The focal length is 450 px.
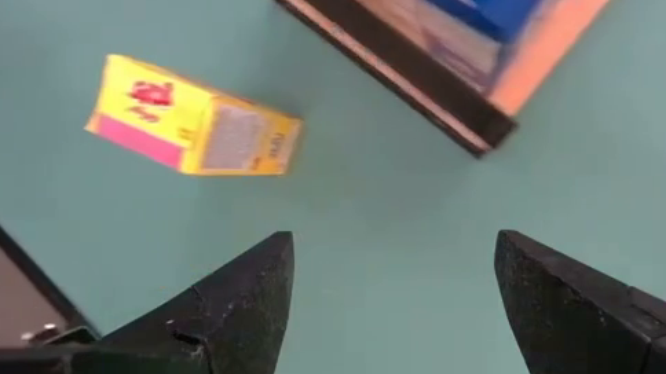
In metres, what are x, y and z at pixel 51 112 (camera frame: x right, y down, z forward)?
(-0.251, -0.067, 0.412)

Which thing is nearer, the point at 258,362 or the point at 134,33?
the point at 258,362

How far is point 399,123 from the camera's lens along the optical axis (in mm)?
317

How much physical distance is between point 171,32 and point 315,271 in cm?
22.9

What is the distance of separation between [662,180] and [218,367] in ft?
0.993

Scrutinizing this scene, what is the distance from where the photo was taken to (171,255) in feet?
1.228

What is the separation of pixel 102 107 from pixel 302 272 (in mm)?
175

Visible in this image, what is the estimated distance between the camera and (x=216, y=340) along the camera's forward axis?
64 mm

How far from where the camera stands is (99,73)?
396mm

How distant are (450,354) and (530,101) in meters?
0.183

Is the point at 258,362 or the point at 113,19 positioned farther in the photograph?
the point at 113,19

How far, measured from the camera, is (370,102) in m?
0.323

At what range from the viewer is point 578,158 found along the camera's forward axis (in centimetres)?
28.0

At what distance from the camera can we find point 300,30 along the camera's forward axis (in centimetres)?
34.0

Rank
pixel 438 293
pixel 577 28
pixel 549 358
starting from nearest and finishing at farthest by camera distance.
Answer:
pixel 549 358, pixel 577 28, pixel 438 293

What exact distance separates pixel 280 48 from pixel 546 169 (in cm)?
21.5

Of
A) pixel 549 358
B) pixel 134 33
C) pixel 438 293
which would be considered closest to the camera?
pixel 549 358

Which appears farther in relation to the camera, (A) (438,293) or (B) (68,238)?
(B) (68,238)

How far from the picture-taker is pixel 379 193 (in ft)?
1.055

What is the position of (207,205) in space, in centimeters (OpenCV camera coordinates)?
(-10.0, 1.5, 36.4)

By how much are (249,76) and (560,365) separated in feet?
1.046

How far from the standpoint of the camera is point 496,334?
29.6 cm

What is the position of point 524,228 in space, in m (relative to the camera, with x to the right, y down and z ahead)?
(0.130, 0.028, 0.291)
